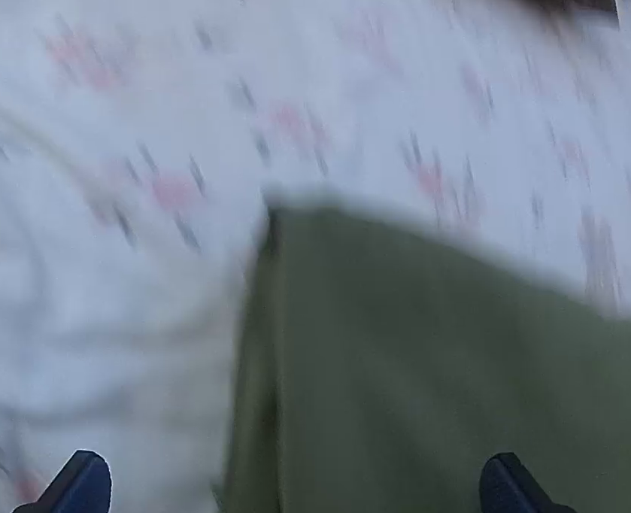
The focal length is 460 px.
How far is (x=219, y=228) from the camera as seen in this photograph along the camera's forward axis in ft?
0.60

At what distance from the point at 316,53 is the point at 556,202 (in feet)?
0.61

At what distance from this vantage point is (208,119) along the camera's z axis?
20.2cm

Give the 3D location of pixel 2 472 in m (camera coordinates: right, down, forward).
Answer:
(-0.105, 0.068, 0.116)

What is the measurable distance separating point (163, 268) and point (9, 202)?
69mm

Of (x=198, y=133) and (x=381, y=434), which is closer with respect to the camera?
(x=381, y=434)

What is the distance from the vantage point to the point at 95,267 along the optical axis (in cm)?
15.8

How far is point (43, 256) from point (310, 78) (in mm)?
161

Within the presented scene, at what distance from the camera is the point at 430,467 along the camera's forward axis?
14.2 centimetres

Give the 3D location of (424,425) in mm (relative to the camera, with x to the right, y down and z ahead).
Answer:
(39, 58, 150)

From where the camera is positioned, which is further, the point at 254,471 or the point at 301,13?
the point at 301,13

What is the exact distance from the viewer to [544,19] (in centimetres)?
40.3

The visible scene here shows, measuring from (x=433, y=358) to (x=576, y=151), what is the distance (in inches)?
10.58

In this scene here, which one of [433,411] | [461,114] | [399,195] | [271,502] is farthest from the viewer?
[461,114]

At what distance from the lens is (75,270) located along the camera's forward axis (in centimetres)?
15.4

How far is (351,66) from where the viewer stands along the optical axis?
0.835 feet

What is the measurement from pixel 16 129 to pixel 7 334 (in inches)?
3.50

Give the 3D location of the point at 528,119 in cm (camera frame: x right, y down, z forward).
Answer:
(16.0, -10.8, 31.5)

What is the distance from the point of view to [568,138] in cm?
33.3

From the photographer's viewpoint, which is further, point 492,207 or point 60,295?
point 492,207

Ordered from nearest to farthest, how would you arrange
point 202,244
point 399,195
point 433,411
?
point 433,411, point 202,244, point 399,195

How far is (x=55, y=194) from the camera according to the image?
0.527ft
